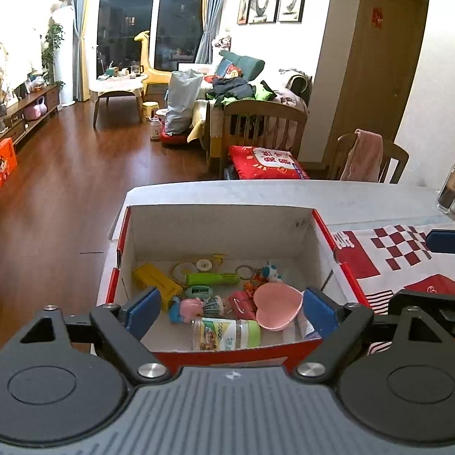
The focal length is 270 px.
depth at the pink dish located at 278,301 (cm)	35.6
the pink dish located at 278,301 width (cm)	6.4
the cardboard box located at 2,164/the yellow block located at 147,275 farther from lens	cardboard box
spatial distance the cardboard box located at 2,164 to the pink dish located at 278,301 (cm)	251.9
